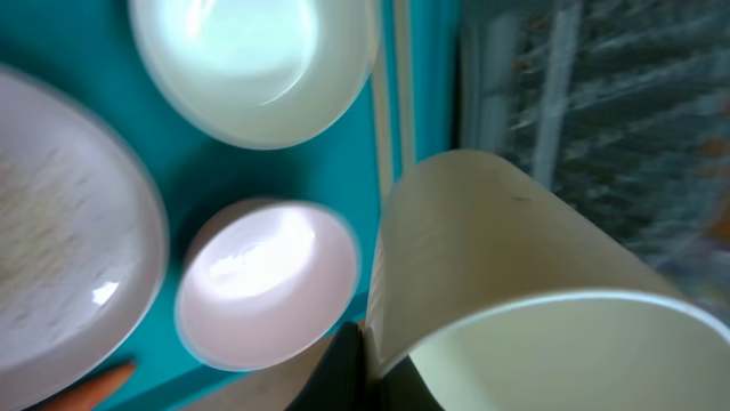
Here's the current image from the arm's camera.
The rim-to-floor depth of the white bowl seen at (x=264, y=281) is 45 millimetres.
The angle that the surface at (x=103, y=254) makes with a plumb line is 88 deg.
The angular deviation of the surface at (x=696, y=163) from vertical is 82 deg.
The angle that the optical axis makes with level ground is 50 deg.
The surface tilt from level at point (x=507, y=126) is 84 deg.
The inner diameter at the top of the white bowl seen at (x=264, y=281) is 110 millimetres.
